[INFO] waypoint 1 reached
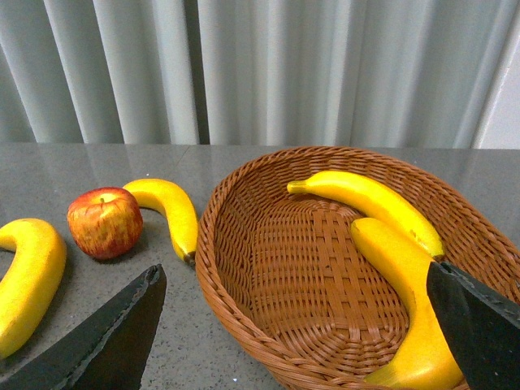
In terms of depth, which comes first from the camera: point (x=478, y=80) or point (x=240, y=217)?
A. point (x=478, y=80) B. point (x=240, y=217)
B. point (x=240, y=217)

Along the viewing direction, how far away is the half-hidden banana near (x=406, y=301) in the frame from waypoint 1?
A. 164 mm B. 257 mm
B. 257 mm

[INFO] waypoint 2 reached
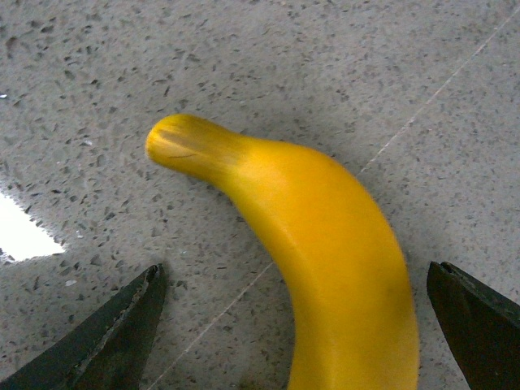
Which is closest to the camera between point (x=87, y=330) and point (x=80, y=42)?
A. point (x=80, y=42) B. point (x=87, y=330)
B. point (x=87, y=330)

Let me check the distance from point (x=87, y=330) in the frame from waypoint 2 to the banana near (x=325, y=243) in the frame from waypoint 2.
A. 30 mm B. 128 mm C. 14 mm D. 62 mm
D. 62 mm

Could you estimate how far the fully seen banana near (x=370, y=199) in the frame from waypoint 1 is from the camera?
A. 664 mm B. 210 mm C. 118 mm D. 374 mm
D. 374 mm

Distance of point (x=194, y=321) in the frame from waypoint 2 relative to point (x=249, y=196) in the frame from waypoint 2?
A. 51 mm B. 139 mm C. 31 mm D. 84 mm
A. 51 mm

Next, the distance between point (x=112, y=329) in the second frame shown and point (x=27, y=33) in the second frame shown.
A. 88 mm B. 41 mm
A. 88 mm

